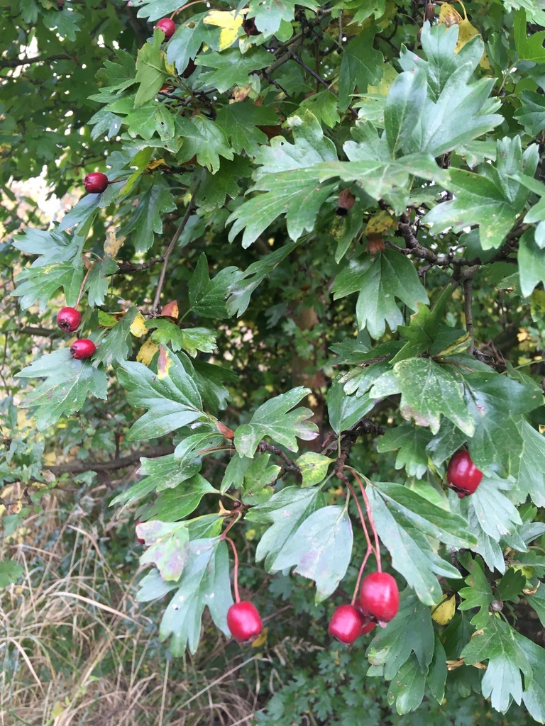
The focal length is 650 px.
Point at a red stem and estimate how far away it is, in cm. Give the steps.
Position in the image: (370, 520)
Endpoints: (353, 469), (382, 571)
Span in the image = sqrt((382 - 353)^2 + (571 - 469)^2) = 106 px
True span: about 2.5 cm
Depth = focal length * true span / span in the image = 650 * 2.5 / 106 = 15.3 cm
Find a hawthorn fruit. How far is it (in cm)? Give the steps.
Position in the image: (463, 474)
Endpoints: (459, 449), (466, 495)
Span in the image = sqrt((466 - 459)^2 + (495 - 449)^2) = 47 px
True span: about 1.2 cm
Depth = focal length * true span / span in the image = 650 * 1.2 / 47 = 16.6 cm
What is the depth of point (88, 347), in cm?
20.8
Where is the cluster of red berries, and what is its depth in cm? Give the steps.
Position in the image: (366, 608)
Endpoints: (334, 637), (395, 581)
Span in the image = sqrt((395 - 334)^2 + (637 - 581)^2) = 83 px
True span: about 1.9 cm
Depth = focal length * true span / span in the image = 650 * 1.9 / 83 = 14.9 cm
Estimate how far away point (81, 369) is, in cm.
20.8
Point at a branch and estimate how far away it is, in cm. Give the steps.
Position in the image: (172, 249)
Endpoints: (151, 308), (198, 181)
Span in the image = sqrt((198 - 151)^2 + (308 - 181)^2) = 135 px
True span: about 4.8 cm
Depth = focal length * true span / span in the image = 650 * 4.8 / 135 = 23.1 cm
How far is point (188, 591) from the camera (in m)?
0.157
